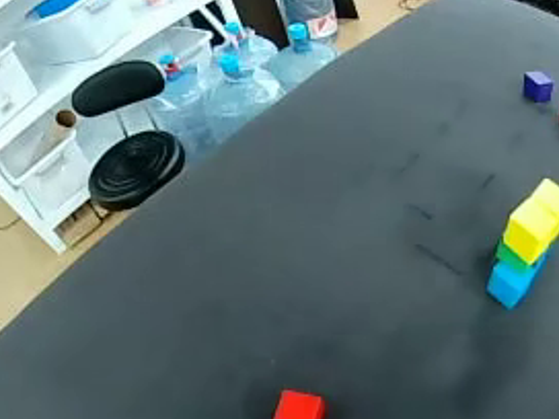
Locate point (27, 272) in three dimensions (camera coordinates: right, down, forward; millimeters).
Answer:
(-1055, 230, 1593)

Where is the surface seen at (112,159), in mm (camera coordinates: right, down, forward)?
(-517, -175, 1295)

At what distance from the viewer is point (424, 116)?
52.0 centimetres

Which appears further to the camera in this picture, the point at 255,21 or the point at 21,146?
the point at 255,21

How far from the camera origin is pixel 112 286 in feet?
1.437

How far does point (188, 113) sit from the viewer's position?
1439 millimetres

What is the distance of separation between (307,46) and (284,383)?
1.291 m

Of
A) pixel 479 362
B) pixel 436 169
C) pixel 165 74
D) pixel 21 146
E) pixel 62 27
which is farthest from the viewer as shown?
pixel 21 146

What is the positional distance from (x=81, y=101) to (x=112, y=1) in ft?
1.360

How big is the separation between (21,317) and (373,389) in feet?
1.325

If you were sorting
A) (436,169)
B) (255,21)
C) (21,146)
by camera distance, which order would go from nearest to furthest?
(436,169)
(21,146)
(255,21)

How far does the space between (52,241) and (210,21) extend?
1175 mm

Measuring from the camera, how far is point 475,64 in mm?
585

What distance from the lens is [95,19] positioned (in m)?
1.293

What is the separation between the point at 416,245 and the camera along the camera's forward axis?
0.397 m

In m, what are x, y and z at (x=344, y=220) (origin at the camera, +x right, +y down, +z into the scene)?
(0.065, 0.010, 0.434)

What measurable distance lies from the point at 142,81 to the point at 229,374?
1094mm

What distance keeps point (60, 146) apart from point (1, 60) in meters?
0.402

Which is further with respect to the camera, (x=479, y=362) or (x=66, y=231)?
(x=66, y=231)

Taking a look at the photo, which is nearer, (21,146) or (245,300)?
(245,300)

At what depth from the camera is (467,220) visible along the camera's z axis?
1.326 ft

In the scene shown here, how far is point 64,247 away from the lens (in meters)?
1.604

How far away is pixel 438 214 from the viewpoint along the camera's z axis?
0.416m
